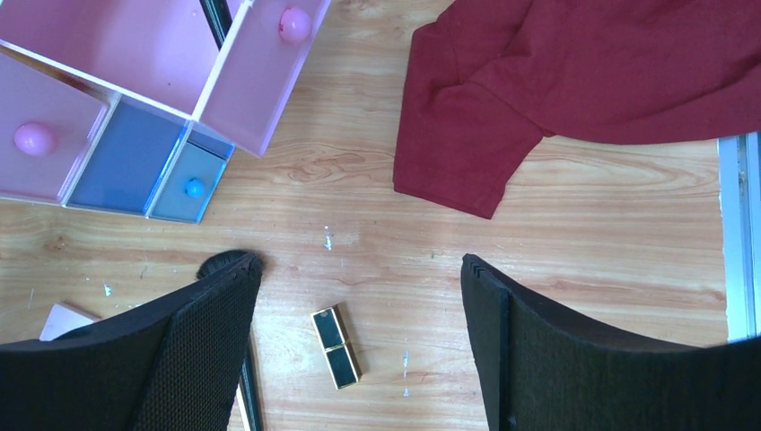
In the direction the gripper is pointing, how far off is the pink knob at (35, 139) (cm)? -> 10.4 cm.
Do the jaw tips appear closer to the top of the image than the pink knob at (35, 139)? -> No.
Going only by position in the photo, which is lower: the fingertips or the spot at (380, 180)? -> The fingertips.
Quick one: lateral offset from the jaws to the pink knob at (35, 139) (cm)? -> Left 20.4 cm.
